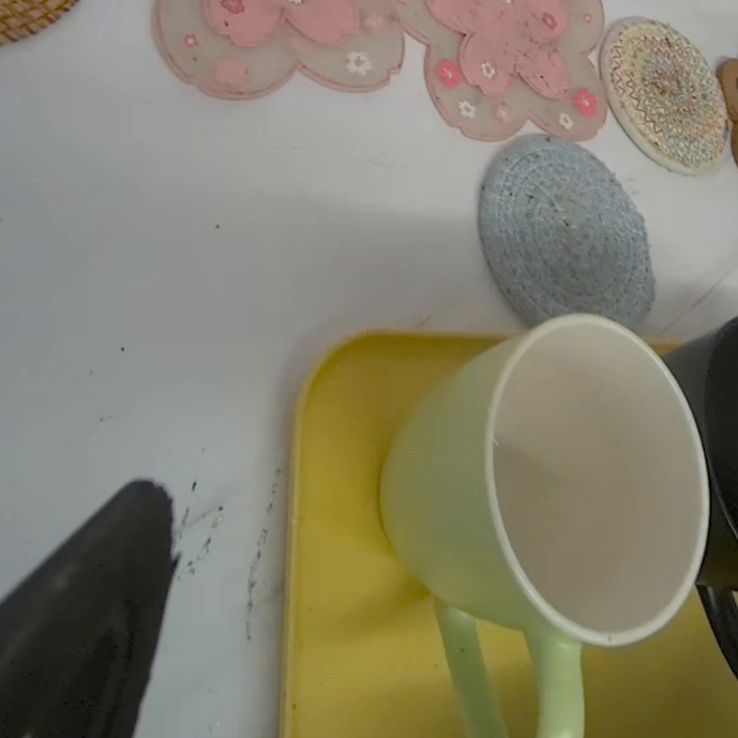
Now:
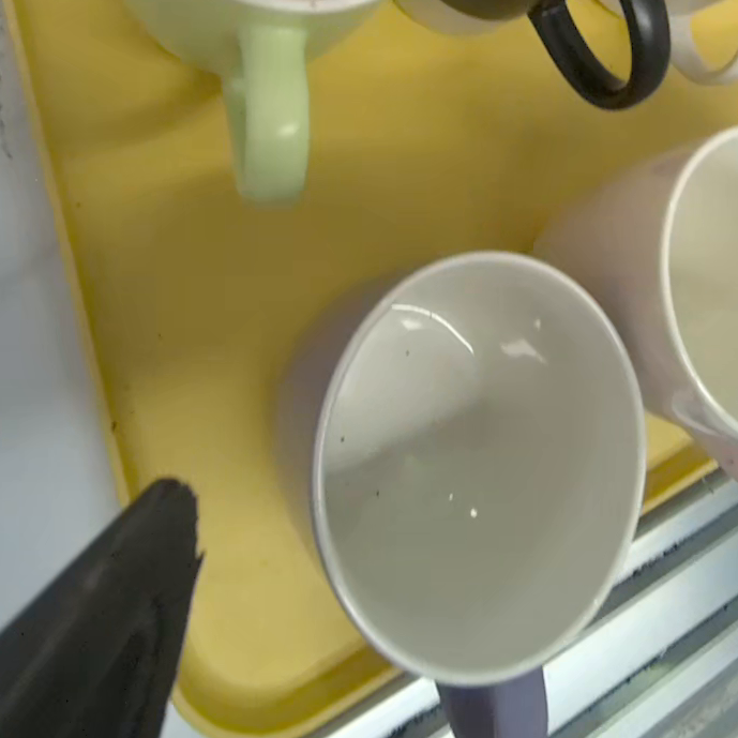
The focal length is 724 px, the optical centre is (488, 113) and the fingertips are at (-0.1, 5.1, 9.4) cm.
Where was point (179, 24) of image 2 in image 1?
[475, 599]
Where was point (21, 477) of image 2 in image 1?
out of view
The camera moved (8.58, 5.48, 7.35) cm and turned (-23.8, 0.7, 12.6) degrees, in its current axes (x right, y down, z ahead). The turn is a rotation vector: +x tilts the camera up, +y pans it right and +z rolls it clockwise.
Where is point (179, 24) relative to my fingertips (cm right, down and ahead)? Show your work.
In image 1: (475, 599)
Lens distortion: small
With the camera's turn undone = (475, 599) rotated by (23.8, -0.7, -12.6) degrees = (529, 237)
Disparity in x = 529 - 179 = 350 px
Pixels from centre = 529 - 488 = 41 px
Depth = (focal length * move right - pixels from centre * move ahead) / disparity = (724 * 8.58 - 41 * 7.35) / 350 = (6211.92 - 301.35) / 350 = 5910.57 / 350 = 16.9 cm
Right of the camera = (x - centre x) * depth / focal length = (179 - 488) * 16.9 / 724 = -7.2 cm
Down from the camera = (y - centre y) * depth / focal length = (24 - 113) * 16.9 / 724 = -2.1 cm
Offset = (right, down, depth) - fingertips = (-7.2, -2.1, 16.9) - (-0.1, 5.1, 9.4) = (-7.1, -7.2, 7.5) cm
Between the fingers? no
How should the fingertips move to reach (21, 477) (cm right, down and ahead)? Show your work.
In image 1: out of view, so can't triangulate
Depth: about 20.1 cm
Right of the camera: about -13.0 cm
Down from the camera: about 9.5 cm
Offset = (right, down, depth) - fingertips = (-13.0, 9.5, 20.1) - (-0.1, 5.1, 9.4) = (-12.9, 4.4, 10.7) cm
Between the fingers? no
